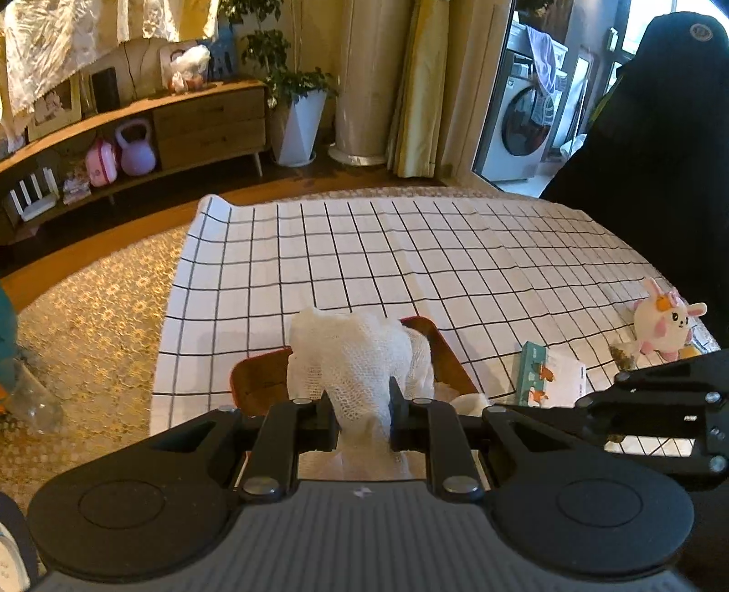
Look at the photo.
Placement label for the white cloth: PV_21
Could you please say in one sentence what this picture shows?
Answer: A black gripper is positioned at a crumpled white cloth over a reddish-brown tray on a table with a white grid-patterned cover.
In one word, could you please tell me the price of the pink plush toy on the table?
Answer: Unknown
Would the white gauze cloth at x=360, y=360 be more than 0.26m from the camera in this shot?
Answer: No.
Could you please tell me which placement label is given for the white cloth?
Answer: PV_21
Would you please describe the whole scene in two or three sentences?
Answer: A table with a white cover and dark grid lines stands in a home-like room, with a crumpled white cloth and a reddish-brown tray near a black gripper. A pink plush toy and a small teal and white item sit on the right side of the table. In the background there are a wooden cabinet, a potted plant, a yellowish curtain and a front-loading washing machine.
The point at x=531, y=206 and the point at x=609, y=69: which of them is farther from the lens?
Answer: The point at x=609, y=69.
